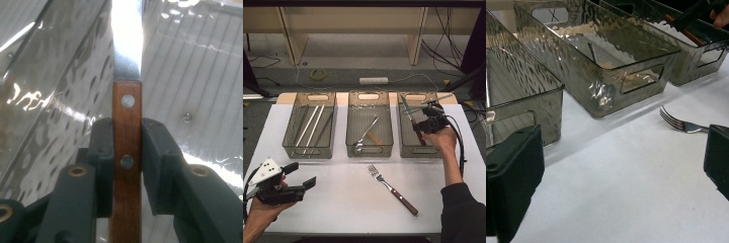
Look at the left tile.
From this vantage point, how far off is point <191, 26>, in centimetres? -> 21.8 cm
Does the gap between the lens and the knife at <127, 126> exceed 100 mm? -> no
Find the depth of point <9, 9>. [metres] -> 0.245 m
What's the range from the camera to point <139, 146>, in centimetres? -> 8.6 cm
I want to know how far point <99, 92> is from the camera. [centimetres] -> 19.1 cm
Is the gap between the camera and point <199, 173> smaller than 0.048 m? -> no
